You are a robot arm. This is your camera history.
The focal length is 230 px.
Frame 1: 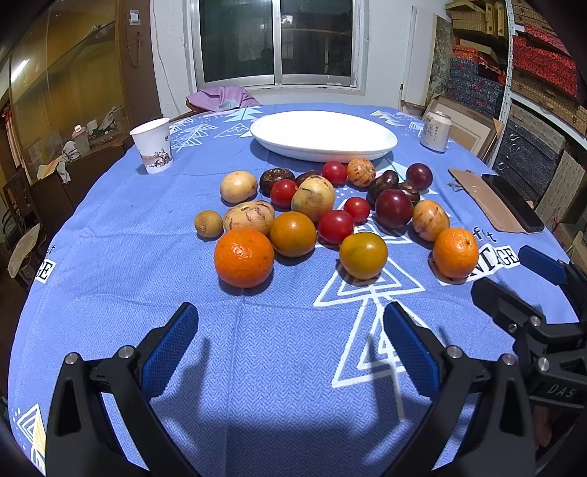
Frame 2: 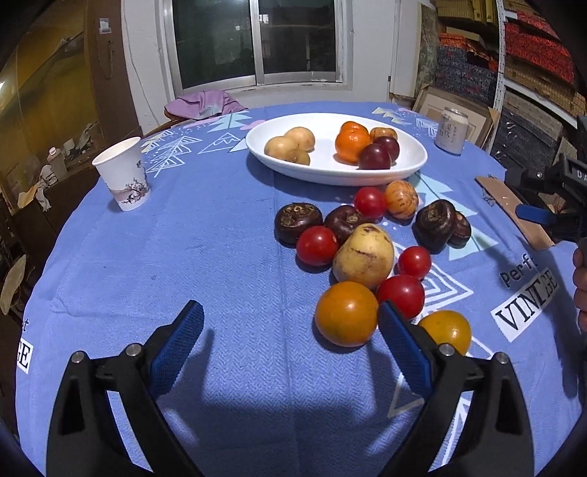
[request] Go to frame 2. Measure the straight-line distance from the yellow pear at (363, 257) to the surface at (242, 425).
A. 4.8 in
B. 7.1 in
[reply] A.
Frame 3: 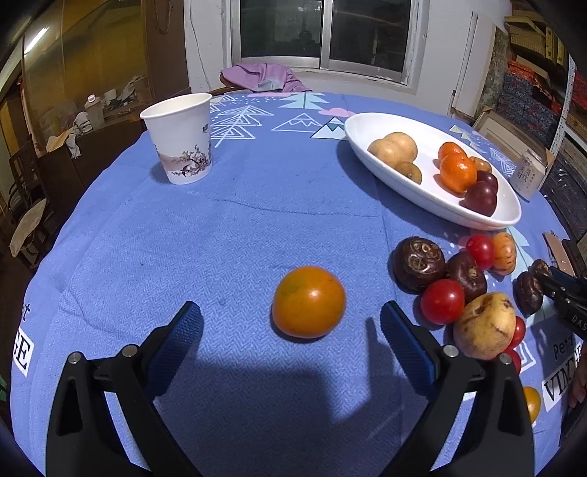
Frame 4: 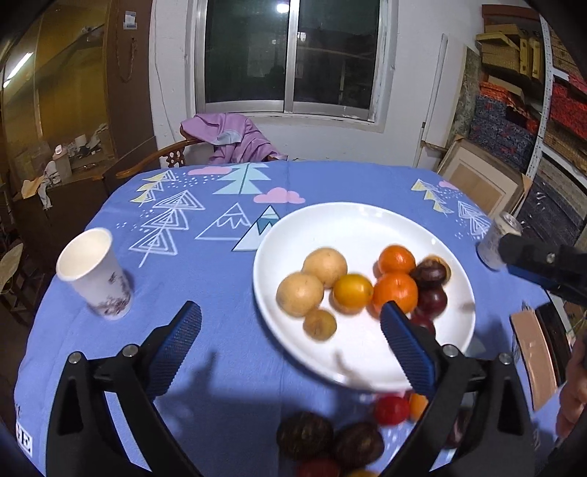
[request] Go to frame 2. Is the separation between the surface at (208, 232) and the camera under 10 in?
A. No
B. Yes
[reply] B.
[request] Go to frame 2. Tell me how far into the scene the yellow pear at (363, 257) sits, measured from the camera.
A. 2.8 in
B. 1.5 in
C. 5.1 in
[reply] C.
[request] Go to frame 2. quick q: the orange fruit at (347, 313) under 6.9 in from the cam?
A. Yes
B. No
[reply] A.
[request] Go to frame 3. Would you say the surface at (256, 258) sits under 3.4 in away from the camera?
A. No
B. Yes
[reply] A.
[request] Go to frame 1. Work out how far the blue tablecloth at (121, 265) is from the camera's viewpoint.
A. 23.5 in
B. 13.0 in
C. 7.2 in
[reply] C.
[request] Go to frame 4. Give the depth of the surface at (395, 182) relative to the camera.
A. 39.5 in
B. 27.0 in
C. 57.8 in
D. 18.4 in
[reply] D.
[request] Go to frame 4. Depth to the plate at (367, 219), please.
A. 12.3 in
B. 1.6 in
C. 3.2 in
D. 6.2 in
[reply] A.
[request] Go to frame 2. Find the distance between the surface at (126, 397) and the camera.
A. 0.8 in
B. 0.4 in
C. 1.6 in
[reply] C.
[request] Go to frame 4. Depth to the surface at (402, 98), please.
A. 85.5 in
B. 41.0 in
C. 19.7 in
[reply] B.
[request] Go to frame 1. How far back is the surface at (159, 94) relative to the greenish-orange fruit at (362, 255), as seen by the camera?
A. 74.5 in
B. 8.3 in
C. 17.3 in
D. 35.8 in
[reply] D.
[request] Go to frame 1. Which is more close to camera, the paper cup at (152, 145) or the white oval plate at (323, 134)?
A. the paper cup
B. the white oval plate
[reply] A.
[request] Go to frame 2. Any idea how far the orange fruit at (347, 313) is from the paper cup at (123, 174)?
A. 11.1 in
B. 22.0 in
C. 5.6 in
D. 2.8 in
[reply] A.
